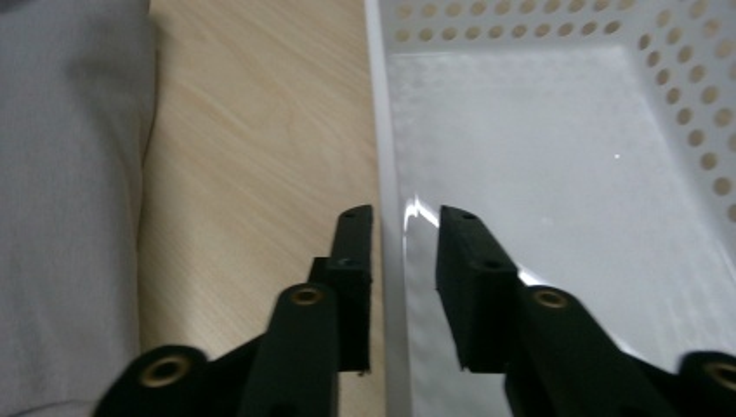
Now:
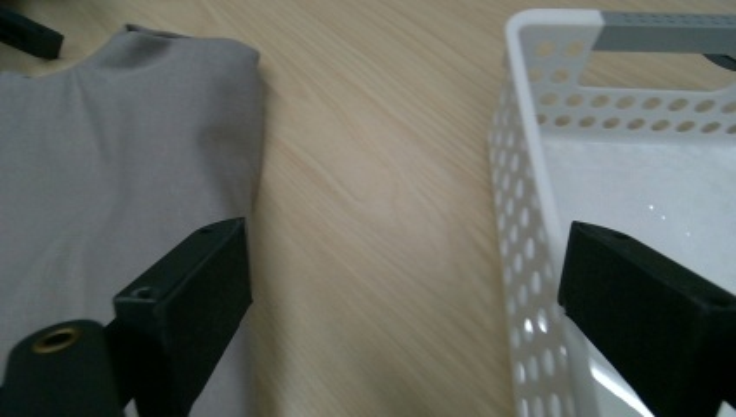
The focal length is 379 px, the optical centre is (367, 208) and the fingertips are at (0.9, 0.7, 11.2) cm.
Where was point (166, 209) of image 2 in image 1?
[35, 139]
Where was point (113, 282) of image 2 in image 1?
out of view
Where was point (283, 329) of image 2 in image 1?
[178, 251]
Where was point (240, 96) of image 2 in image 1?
[123, 36]
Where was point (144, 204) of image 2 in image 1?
[12, 136]
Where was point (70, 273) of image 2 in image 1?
out of view
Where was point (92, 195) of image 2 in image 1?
out of view
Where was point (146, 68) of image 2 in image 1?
[16, 12]
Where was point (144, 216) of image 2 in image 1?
[12, 147]
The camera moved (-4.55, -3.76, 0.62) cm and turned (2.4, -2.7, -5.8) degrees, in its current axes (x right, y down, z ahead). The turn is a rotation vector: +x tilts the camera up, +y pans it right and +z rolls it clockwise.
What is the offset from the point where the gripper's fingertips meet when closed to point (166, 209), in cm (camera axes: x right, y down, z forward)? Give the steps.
In image 1: (35, 139)
Lens distortion: small
Corrected for the turn = (35, 139) rotated by (-2.4, 2.7, 5.8) degrees = (75, 127)
Shift in x = 75 - 166 = -91 px
Pixels from centre = 75 - 367 = -292 px
Depth = (focal length * move right - pixels from centre * move ahead) / shift = (379 * (-4.55) - (-292) * 0.62) / (-91) = (-1724.45 - (-181.04)) / (-91) = -1543.41 / (-91) = 17.0 cm
Right of the camera = (x - centre x) * depth / focal length = (166 - 367) * 17.0 / 379 = -9.0 cm
Down from the camera = (y - centre y) * depth / focal length = (209 - 208) * 17.0 / 379 = 0.0 cm
Offset = (right, down, depth) - fingertips = (-9.0, 0.0, 17.0) - (0.9, 0.7, 11.2) = (-9.9, -0.7, 5.8) cm
If I closed now, would that point be between the fingertips? no
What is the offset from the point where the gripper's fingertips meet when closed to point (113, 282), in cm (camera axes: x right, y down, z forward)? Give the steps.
In image 1: out of view, so can't triangulate
Depth: about 15.7 cm
Right of the camera = (x - centre x) * depth / focal length = (113 - 367) * 15.7 / 379 = -10.5 cm
Down from the camera = (y - centre y) * depth / focal length = (282 - 208) * 15.7 / 379 = 3.1 cm
Offset = (right, down, depth) - fingertips = (-10.5, 3.1, 15.7) - (0.9, 0.7, 11.2) = (-11.4, 2.4, 4.5) cm
If I closed now, would that point be between the fingertips? no
